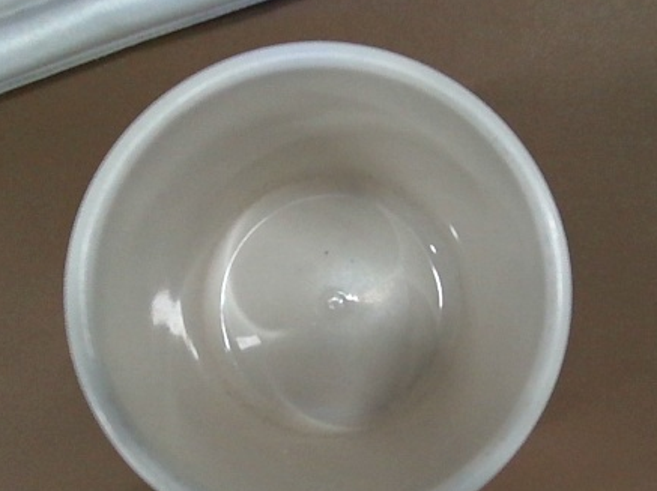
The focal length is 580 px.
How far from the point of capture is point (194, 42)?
221 mm

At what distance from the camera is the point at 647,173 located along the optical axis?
0.203m

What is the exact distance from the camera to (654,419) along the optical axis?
214mm

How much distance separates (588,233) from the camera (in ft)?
0.685

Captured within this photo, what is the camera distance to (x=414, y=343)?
0.576ft

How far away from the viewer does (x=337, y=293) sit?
177mm

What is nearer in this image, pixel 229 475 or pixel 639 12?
pixel 229 475

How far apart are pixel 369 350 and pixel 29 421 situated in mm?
161

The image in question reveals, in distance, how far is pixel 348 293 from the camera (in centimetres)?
17.7

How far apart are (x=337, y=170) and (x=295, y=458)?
8.0cm

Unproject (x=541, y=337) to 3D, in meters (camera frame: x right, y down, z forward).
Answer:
(0.046, 0.020, 0.120)

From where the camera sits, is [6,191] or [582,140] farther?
[6,191]

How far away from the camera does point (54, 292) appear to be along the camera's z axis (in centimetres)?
24.0

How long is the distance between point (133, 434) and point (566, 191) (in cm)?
16.6

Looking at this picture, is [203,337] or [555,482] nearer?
[203,337]

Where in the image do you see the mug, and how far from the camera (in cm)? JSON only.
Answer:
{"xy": [317, 290], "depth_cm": 17.8}

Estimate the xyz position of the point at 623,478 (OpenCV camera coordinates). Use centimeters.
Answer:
(11.8, 9.4, 21.8)
